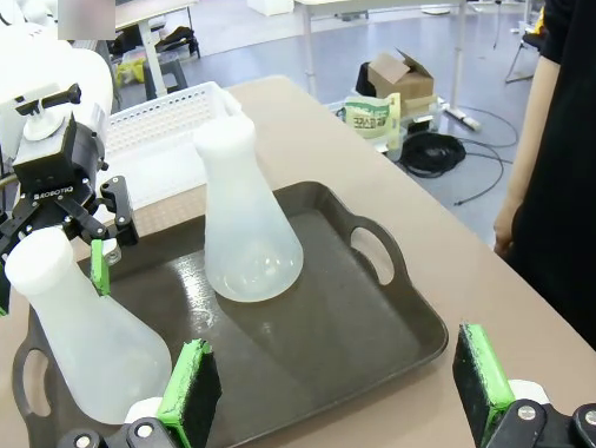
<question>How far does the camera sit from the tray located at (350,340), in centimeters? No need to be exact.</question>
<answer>38 cm</answer>
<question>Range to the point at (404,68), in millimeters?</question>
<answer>2144 mm</answer>
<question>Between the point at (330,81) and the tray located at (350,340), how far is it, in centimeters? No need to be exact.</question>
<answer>297 cm</answer>
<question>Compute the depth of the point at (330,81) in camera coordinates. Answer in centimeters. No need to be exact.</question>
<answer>311 cm</answer>
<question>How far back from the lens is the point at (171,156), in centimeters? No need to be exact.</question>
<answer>55 cm</answer>
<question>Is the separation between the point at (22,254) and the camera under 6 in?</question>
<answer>no</answer>
